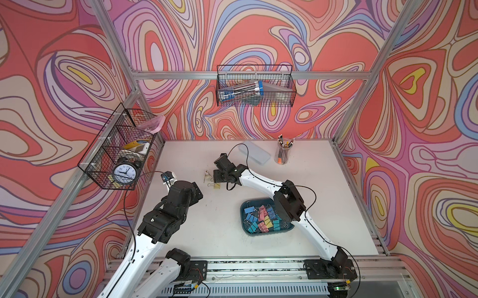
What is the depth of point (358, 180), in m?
1.045
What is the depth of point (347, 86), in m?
0.983
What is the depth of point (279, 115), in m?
1.127
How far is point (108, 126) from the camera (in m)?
0.756
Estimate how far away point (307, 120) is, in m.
1.158
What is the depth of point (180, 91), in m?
0.997
